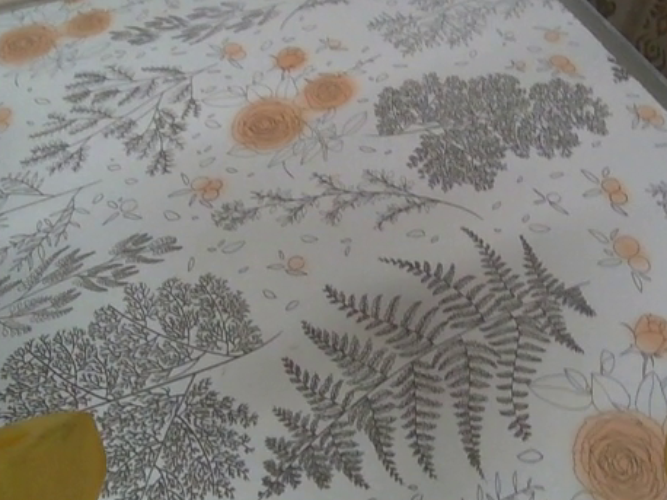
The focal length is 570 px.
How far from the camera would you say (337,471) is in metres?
0.219

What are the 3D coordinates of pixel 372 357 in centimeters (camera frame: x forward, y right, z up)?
(24.2, 1.7, -4.5)

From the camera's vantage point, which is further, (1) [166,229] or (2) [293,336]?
(1) [166,229]

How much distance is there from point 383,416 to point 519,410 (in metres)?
0.054

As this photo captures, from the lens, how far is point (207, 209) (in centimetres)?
29.0

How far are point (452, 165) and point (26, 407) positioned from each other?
0.221 meters

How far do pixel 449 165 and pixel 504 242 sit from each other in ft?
0.175

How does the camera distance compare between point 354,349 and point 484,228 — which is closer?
point 354,349

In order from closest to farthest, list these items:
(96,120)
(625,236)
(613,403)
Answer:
(613,403), (625,236), (96,120)

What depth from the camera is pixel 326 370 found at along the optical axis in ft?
0.789

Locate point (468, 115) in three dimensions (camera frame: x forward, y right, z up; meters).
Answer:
(0.312, 0.076, 0.075)

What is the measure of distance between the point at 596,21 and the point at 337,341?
271 millimetres

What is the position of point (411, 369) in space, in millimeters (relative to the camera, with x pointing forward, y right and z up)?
(238, 33, -49)

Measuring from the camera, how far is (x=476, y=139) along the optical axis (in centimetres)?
30.2

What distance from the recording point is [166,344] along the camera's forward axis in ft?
0.829

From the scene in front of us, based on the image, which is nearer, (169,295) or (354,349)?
(354,349)

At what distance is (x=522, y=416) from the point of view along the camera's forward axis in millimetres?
224

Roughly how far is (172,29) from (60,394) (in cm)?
23.8

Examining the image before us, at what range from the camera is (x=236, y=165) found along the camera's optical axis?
11.99 inches

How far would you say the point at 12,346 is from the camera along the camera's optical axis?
258mm

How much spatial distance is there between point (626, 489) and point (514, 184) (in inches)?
5.74

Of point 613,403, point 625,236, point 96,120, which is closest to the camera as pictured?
point 613,403

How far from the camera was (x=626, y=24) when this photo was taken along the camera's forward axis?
397 mm
